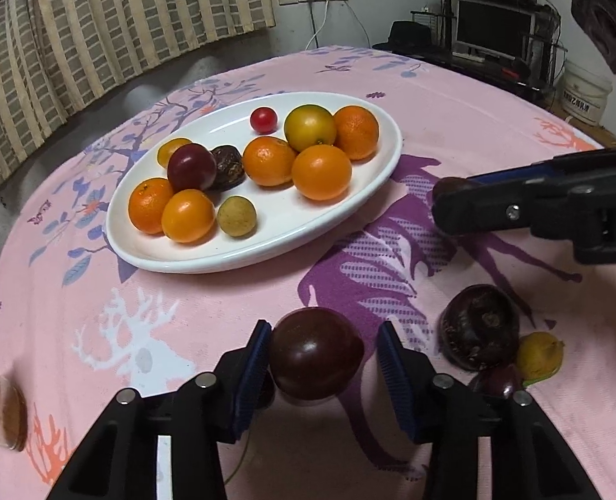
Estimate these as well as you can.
* **the red cherry tomato at pixel (263,119)/point (175,352) closer to camera:** point (175,352)
* **viewer distance to point (545,284):** 125 mm
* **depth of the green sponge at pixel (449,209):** no green sponge in this image
* **distance from camera to the dark red plum at pixel (315,359):** 98 mm
* **pixel of the small yellow fruit:** (539,354)
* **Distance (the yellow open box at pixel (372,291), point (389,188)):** no yellow open box in view
